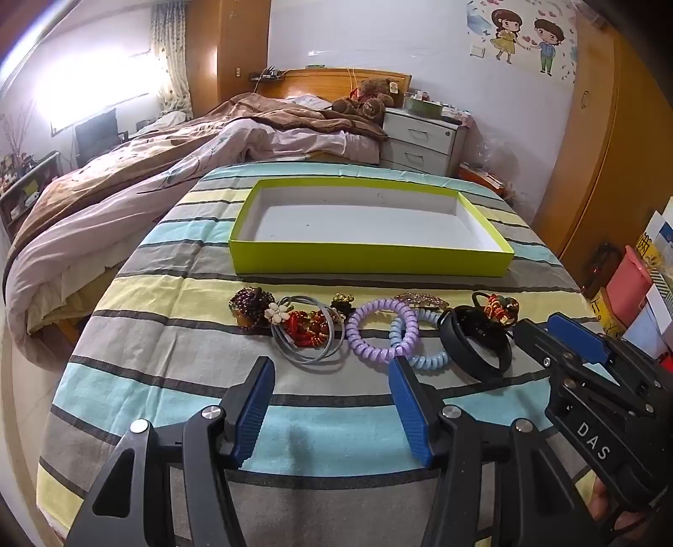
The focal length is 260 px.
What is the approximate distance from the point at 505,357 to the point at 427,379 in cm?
7.1

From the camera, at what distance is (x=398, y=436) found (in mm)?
131

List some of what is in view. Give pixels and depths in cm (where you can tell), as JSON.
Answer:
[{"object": "purple coil tie", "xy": [381, 330]}, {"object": "black band", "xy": [475, 343]}, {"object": "dark beaded clip", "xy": [248, 305], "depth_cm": 17.3}, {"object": "striped table", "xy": [295, 421], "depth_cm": 13.5}, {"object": "white nightstand", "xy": [425, 141], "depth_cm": 108.5}, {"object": "red ornament", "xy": [309, 337], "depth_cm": 17.3}]

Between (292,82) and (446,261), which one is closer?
(446,261)

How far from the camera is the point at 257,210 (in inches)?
11.44

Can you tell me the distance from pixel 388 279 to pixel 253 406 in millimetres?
170

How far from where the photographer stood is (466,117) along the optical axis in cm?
109.0

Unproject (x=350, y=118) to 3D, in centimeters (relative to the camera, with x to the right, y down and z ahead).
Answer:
(8.6, -93.4, 114.5)

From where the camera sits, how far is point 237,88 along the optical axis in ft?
5.470

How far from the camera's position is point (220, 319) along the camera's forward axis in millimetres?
182

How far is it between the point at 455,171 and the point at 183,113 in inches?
98.96

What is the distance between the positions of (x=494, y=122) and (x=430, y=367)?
5.613 feet

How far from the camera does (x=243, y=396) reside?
8.6cm

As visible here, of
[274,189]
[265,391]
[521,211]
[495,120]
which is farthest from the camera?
[521,211]

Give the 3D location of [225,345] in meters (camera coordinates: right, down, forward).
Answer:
(-0.075, 0.036, 0.167)

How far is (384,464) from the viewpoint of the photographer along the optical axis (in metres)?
0.119

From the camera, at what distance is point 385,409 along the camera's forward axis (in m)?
0.144

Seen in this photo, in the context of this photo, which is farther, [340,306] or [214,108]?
[214,108]
